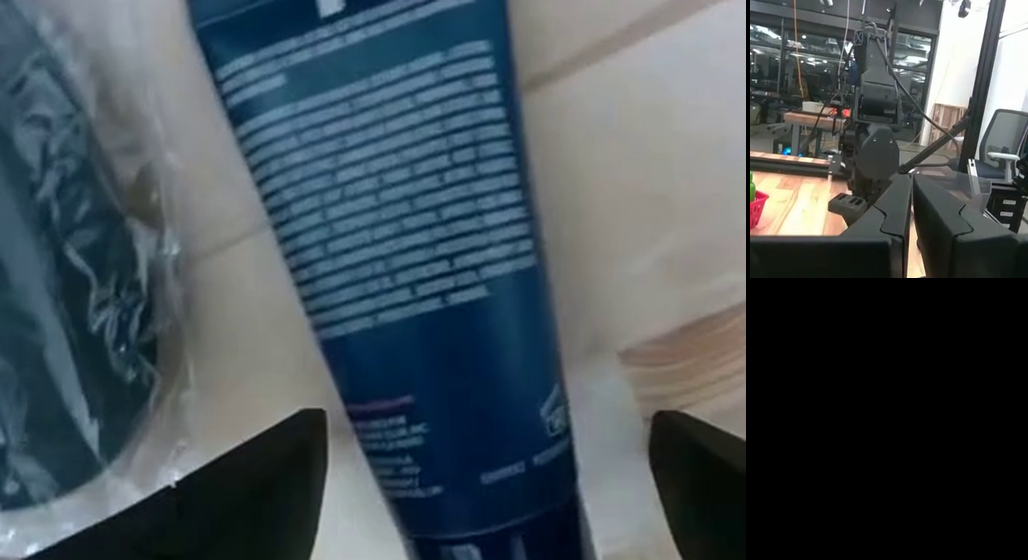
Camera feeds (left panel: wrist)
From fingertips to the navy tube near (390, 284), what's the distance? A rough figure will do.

Approx. 4 centimeters.

